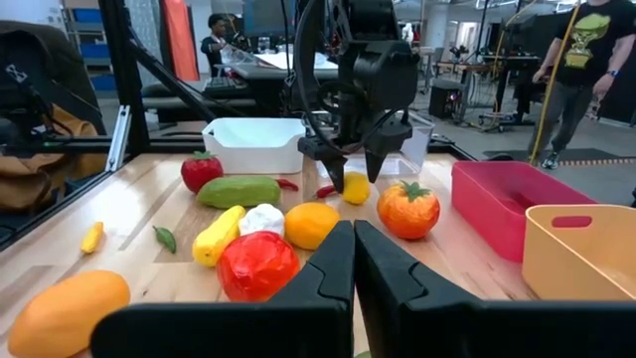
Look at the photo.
What is the current distance between the fingertips and the orange tomato? Answer in centimeters. A rough figure will do.
31

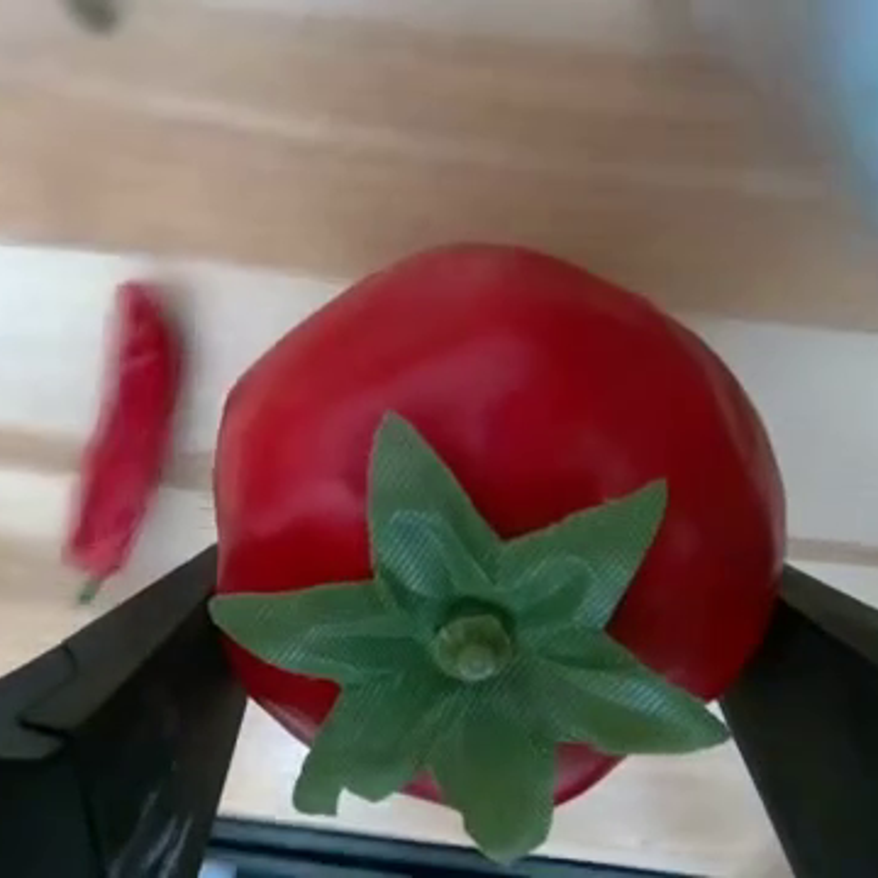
What is the current distance between the fingertips and the small red chili? Answer in centimeters. A rough figure will do.
7

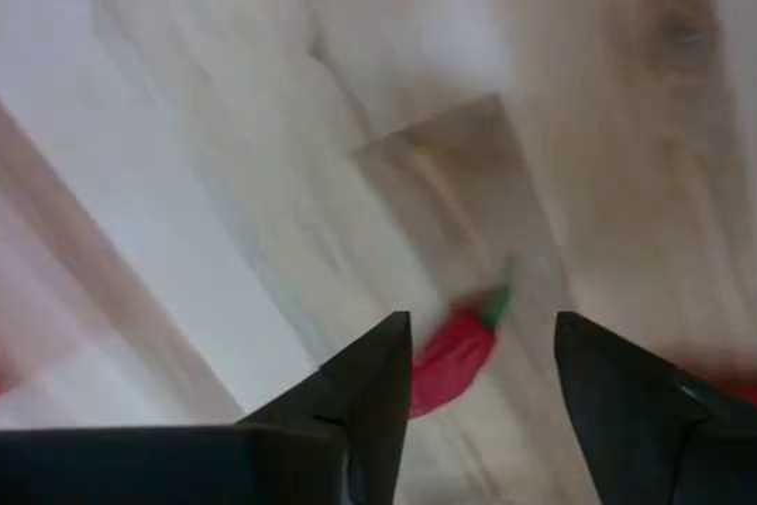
What is the current distance between the fingertips and the small red chili at (451, 359)? Answer in centimeters. A rough figure will do.
2

